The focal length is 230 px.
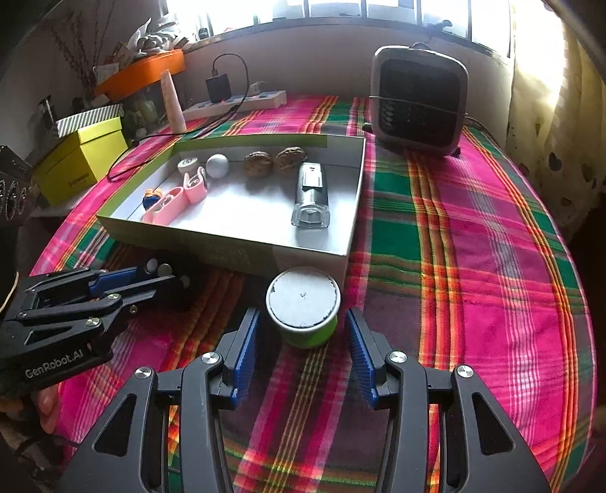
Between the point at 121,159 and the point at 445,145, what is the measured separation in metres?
0.588

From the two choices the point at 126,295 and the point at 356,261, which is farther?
the point at 356,261

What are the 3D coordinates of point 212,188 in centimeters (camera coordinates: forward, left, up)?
(22.1, 9.1, 6.7)

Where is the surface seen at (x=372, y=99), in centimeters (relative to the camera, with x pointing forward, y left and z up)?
(22.5, -8.5, 18.5)

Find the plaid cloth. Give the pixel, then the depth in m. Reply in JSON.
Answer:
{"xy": [474, 235], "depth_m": 0.155}

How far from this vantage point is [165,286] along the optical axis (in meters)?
0.122

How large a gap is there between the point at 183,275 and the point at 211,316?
0.110 ft

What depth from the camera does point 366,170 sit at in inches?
8.68

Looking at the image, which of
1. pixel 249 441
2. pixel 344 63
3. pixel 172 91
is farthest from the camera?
pixel 344 63

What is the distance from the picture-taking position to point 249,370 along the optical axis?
0.277 ft

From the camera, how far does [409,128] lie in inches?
8.75

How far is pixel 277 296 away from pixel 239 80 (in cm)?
65.0

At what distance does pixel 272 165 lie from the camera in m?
0.216

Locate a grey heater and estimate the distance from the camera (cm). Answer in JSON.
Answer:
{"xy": [419, 101], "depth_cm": 19.3}

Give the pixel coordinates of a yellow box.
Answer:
[81, 157]

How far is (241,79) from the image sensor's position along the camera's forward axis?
19.35 inches

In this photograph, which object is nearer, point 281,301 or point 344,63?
point 281,301

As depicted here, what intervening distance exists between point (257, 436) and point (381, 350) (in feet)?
0.246

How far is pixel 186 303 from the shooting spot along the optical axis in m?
0.137

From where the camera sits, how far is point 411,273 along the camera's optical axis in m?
0.140
